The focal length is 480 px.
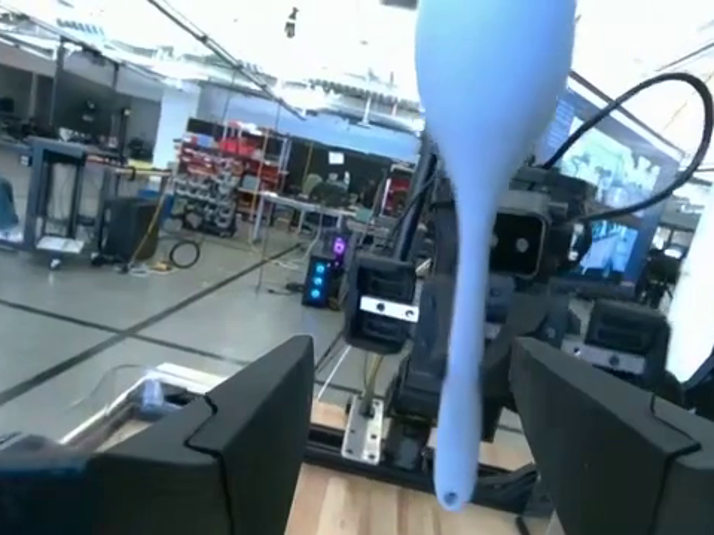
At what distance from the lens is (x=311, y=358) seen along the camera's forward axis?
106 mm

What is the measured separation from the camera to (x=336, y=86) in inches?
199.93

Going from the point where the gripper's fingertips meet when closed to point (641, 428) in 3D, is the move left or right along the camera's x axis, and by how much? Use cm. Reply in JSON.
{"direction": "right", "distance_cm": 2.5}

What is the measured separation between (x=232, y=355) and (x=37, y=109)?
11.522 feet

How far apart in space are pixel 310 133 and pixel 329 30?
3.421ft

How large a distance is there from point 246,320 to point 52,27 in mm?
3540

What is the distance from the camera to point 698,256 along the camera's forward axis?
305.8cm

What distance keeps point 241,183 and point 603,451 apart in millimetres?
5468

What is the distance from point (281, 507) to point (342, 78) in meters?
5.374

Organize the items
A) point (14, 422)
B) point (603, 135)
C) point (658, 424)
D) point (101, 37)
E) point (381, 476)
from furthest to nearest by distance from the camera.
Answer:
point (101, 37) > point (14, 422) > point (603, 135) > point (381, 476) > point (658, 424)

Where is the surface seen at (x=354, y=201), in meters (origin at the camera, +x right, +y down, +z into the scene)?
(-0.019, -0.715, 5.236)

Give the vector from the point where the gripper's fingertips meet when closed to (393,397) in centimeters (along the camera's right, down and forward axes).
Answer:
(3.3, 14.5, 49.8)

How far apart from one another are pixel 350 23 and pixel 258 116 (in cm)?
135.3

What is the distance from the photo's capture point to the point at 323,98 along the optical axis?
16.744 feet

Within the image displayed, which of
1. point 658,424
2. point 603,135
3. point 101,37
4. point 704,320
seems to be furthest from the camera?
point 101,37

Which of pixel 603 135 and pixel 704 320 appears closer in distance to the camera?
pixel 603 135

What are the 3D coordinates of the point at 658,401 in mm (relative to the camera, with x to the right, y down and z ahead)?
(46, 21, 71)

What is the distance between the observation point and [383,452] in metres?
0.643

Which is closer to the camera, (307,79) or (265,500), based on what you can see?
(265,500)

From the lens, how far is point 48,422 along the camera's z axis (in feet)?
6.502

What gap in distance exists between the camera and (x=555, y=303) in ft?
0.876

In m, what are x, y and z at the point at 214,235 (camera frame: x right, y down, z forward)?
(-1.586, -0.357, 5.446)

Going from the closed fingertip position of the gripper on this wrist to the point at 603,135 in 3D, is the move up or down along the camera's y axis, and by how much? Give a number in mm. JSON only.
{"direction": "up", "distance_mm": 289}

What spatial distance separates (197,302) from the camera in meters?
3.875

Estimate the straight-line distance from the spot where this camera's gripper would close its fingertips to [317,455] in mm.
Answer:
563

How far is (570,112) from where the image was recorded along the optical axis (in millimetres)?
883
